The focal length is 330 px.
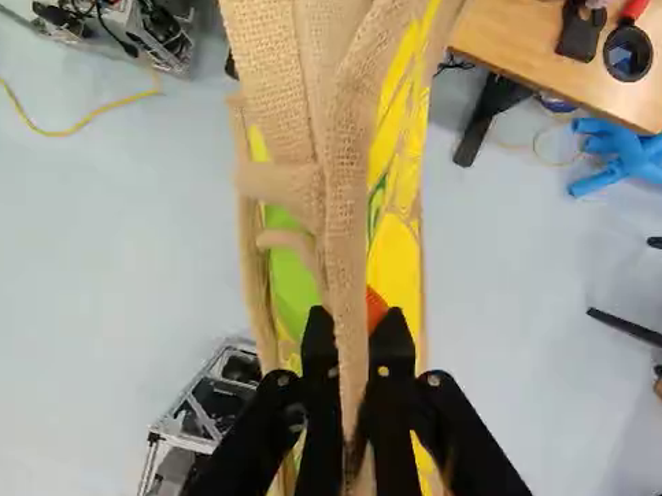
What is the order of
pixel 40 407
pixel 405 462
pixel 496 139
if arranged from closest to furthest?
pixel 405 462, pixel 496 139, pixel 40 407

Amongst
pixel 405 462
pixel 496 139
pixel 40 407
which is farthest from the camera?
pixel 40 407

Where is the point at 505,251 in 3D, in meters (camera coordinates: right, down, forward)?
(0.689, 0.015, 1.252)

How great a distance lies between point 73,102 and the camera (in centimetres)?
120.5

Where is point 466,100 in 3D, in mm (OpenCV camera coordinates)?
(507, -550, 1178)

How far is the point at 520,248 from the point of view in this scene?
49.20 inches

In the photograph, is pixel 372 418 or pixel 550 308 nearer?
pixel 372 418

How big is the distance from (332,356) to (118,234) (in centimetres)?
138.2

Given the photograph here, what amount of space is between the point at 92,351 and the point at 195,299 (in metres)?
0.445

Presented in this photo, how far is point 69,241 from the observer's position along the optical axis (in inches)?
50.20

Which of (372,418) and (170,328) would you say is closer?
(372,418)

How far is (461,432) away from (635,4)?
719 mm

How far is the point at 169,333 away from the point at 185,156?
26.34 inches

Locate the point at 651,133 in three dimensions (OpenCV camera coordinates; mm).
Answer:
(551, -197, 512)

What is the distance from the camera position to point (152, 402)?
1352 mm

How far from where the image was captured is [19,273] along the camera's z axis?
51.02 inches

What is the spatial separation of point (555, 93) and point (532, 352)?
1.145 m

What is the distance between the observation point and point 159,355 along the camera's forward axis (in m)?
1.327

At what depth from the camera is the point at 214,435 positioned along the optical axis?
0.765 metres

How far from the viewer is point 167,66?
3.622ft

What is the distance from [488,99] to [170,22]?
1037mm

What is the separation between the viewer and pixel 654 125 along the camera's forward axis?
508 mm
